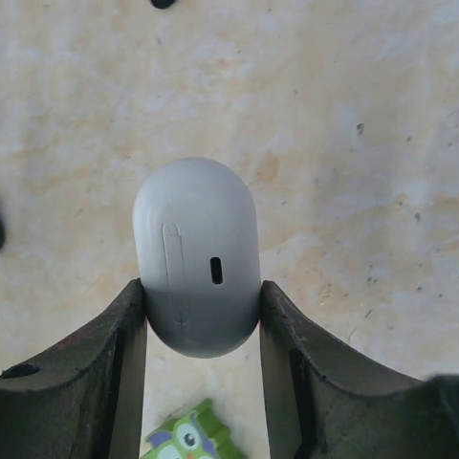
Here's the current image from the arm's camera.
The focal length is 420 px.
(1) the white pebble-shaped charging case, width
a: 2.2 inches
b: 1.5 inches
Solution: b
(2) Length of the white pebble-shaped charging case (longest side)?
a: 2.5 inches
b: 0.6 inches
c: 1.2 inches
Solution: a
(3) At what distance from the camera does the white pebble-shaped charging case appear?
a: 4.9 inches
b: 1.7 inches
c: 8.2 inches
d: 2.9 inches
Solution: a
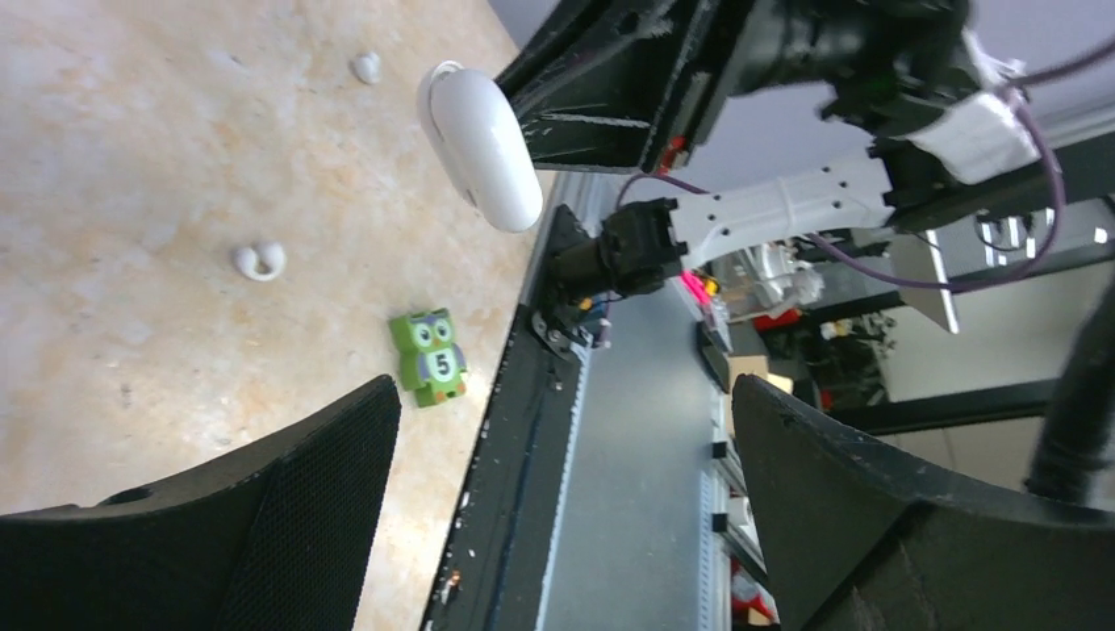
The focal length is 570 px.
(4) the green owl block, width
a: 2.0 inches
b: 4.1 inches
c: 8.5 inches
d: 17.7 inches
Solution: a
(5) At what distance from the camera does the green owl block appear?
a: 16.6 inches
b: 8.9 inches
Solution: a
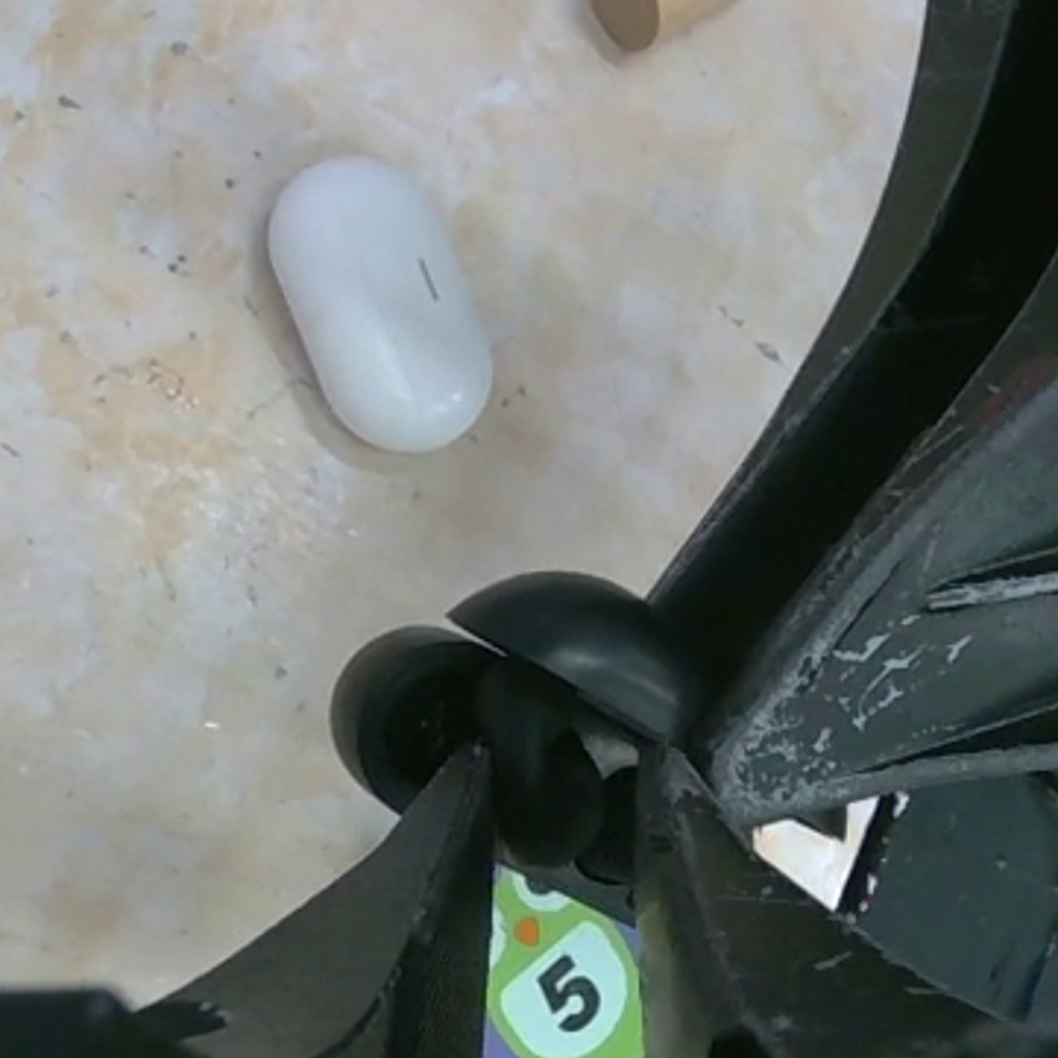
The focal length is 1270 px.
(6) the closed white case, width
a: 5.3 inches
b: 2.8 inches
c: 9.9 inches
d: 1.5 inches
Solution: d
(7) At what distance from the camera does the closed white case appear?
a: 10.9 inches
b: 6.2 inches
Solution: a
